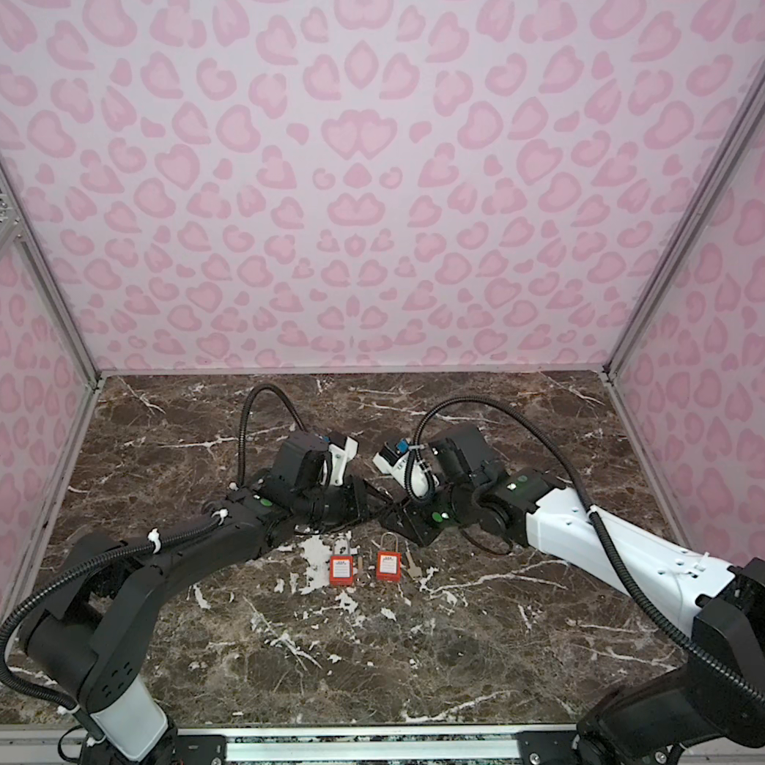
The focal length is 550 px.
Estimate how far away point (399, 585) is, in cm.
91.3
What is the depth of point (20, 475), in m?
1.01
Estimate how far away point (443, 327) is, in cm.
118.6
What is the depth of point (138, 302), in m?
1.12
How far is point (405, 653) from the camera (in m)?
0.84
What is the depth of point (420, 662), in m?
0.84
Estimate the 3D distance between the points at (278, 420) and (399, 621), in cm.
46.8
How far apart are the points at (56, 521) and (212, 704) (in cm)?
45.0
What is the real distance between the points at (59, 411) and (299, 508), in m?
0.69
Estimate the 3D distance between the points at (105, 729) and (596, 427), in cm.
100.8
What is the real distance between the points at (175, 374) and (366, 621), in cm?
68.5
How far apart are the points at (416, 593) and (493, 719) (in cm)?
20.8
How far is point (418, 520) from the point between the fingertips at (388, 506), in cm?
11.3
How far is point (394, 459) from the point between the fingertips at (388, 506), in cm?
13.1
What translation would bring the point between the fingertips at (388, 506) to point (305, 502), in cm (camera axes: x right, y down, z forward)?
-12.5, -2.4, -11.2
